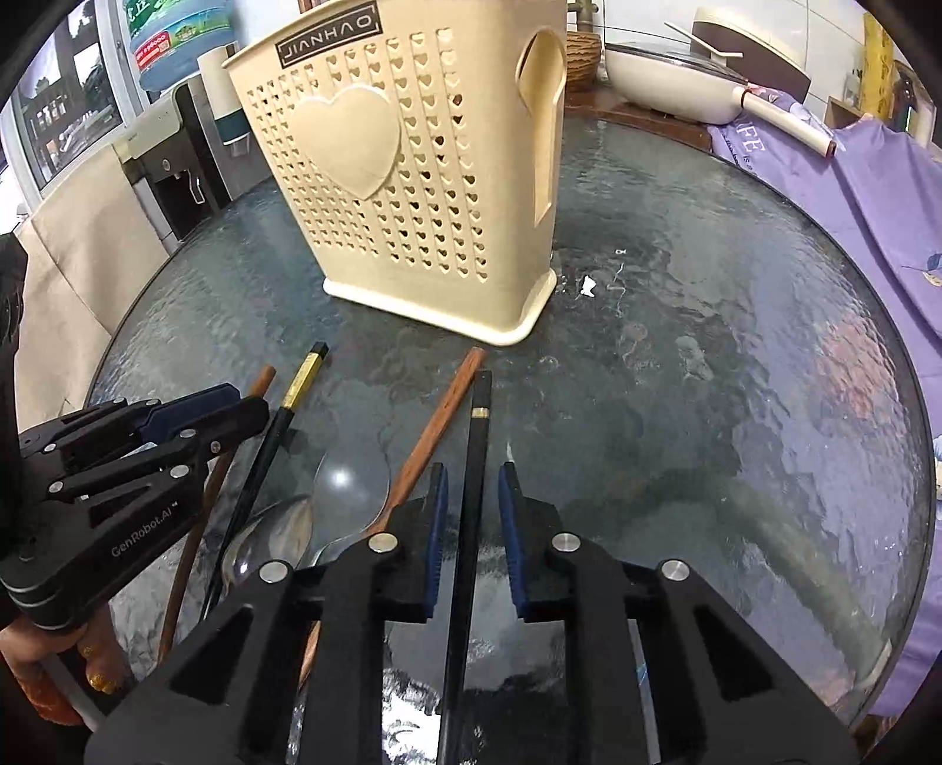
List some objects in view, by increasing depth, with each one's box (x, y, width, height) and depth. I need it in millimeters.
1. cream plastic utensil basket: [225, 0, 341, 345], 102 mm
2. black chopstick: [436, 371, 56, 394], 102 mm
3. metal spoon: [222, 440, 168, 148], 139 mm

